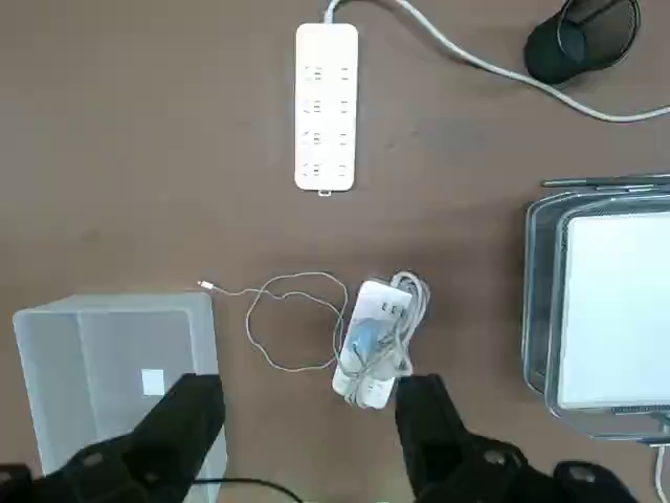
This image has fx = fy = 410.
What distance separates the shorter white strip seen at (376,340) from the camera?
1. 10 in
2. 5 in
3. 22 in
3
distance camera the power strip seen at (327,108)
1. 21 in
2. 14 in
1
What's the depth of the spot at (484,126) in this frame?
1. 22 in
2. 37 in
1
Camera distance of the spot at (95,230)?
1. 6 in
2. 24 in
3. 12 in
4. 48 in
2
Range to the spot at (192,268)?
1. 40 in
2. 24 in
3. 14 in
2
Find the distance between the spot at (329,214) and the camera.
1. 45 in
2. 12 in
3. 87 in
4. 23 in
4
